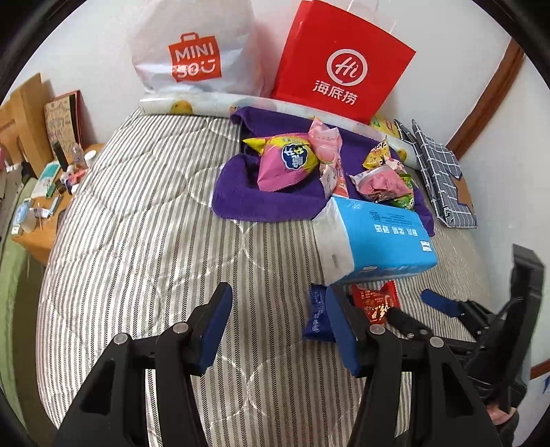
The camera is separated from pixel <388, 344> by 6 cm.
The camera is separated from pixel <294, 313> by 20 cm.
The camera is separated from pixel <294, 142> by 24 cm.
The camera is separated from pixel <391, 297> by 21 cm.
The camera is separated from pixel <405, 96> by 45 cm.
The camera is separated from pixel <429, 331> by 13 cm.
